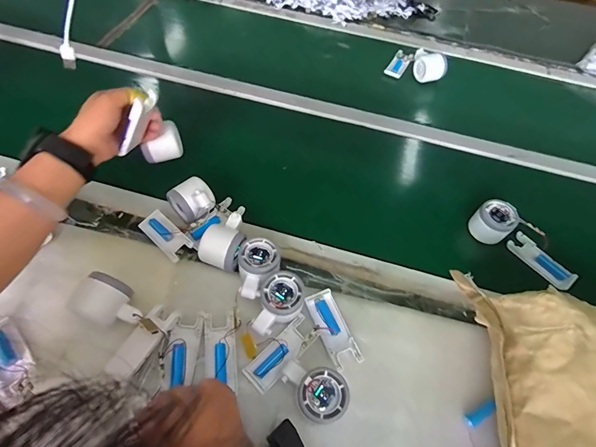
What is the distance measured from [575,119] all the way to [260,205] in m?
0.91

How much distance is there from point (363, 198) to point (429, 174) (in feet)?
0.54

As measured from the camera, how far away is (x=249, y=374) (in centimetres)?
43.3

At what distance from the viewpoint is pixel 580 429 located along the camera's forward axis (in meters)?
0.29

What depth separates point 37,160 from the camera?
39.8 cm

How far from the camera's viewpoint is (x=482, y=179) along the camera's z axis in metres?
0.75

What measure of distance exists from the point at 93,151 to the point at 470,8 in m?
1.14

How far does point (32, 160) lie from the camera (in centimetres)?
39.6

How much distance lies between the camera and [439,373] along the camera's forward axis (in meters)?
0.46

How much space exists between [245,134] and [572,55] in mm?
890

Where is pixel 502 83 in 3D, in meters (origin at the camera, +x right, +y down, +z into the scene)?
(0.540, -0.369, 0.916)

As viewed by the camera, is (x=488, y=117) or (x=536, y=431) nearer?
(x=536, y=431)

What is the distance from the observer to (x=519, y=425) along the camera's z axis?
13.22 inches

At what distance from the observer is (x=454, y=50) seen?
899 mm

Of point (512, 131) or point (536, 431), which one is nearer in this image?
point (536, 431)

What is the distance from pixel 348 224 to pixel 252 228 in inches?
15.19

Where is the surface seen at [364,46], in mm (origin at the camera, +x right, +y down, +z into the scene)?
(165, -440, 864)

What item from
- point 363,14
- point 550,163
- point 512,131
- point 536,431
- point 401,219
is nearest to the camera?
point 536,431

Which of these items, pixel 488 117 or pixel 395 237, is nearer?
pixel 395 237

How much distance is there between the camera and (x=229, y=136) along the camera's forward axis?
33.02 inches

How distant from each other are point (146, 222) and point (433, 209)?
0.61 metres

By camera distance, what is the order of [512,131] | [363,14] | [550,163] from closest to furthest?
[550,163] < [363,14] < [512,131]

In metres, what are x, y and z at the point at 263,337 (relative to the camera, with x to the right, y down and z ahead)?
(-0.044, 0.146, 0.448)
